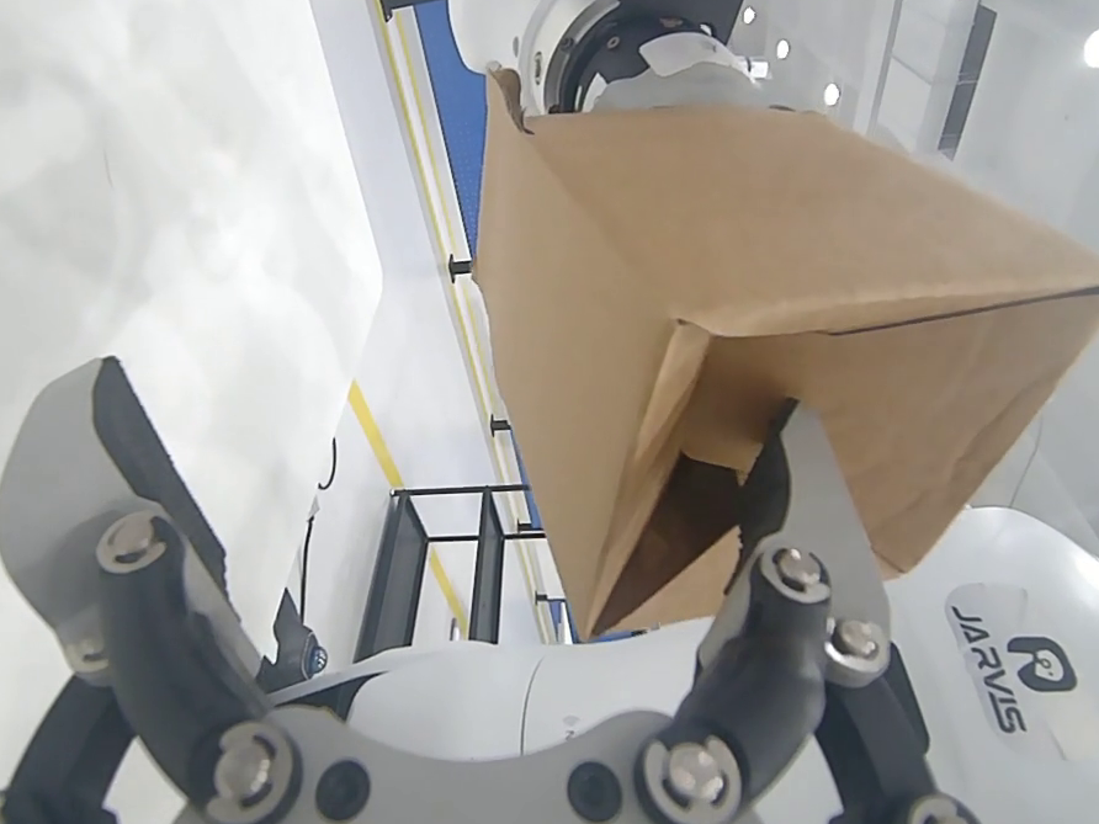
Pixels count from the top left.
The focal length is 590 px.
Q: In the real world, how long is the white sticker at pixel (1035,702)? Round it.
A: Estimated 0.10 metres.
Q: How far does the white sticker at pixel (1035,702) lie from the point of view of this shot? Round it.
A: It's about 0.29 metres away.
